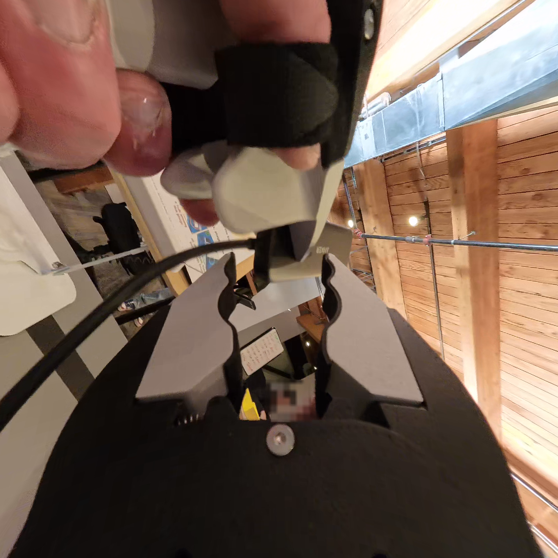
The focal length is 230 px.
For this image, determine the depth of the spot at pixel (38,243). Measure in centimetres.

Approx. 31.8 cm

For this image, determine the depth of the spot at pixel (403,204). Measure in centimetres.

Approx. 301.1 cm

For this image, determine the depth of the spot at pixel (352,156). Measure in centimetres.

Approx. 229.9 cm

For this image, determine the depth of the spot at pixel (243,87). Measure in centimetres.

Approx. 6.3 cm

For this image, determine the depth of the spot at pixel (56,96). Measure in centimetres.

Approx. 4.8 cm

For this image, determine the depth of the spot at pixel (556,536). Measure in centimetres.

Approx. 238.9 cm

